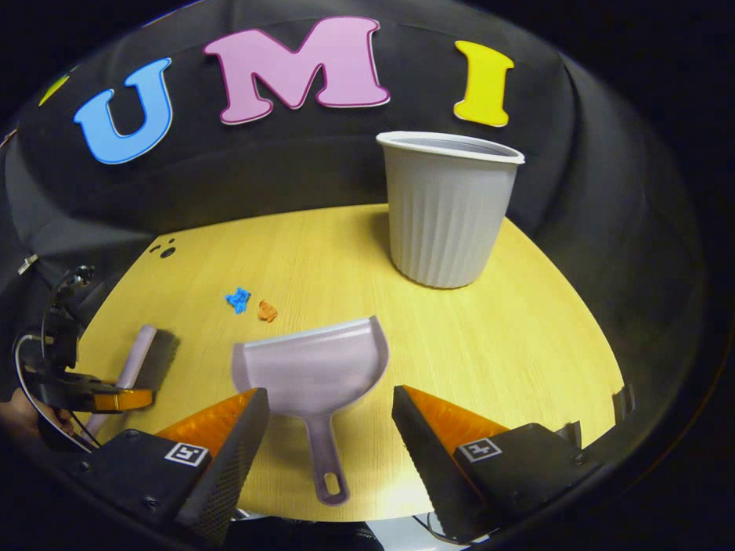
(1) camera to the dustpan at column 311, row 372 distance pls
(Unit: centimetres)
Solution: 28.4
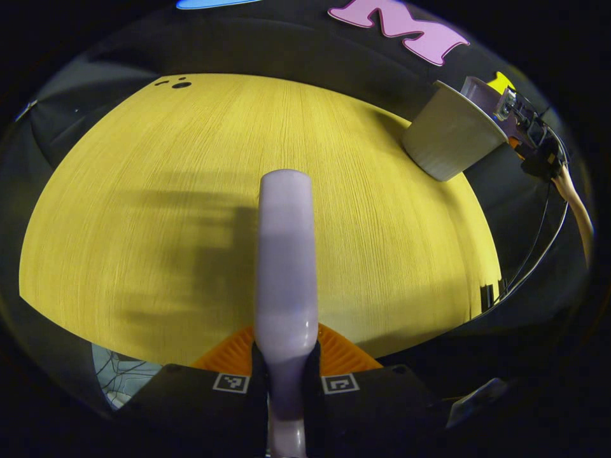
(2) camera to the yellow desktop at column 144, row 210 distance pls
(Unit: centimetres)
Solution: 19.3
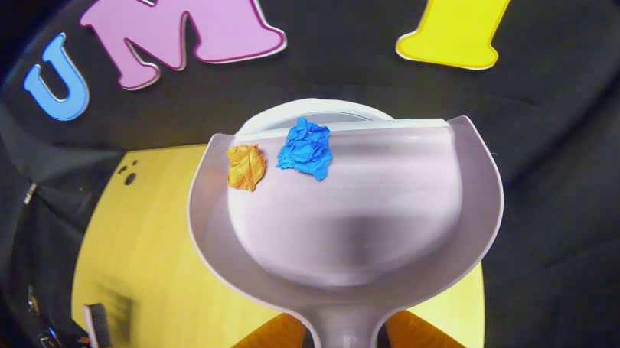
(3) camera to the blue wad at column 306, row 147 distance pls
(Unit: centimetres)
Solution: 17.2
